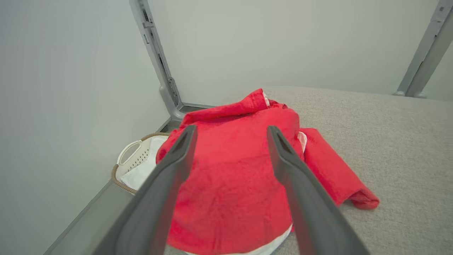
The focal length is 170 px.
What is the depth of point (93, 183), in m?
0.554
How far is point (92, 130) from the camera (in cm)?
53.0
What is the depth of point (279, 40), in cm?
62.7
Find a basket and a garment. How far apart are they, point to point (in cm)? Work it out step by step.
Basket: pixel (136, 161), depth ≈ 64.1 cm
Garment: pixel (233, 177), depth ≈ 17.2 cm
Gap across the image ≈ 35.7 cm
Depth gap = 64.1 - 17.2 = 46.9 cm
Straight-line distance = sqrt(gap across the image^2 + depth gap^2) = sqrt(35.7^2 + 46.9^2) = 58.9 cm
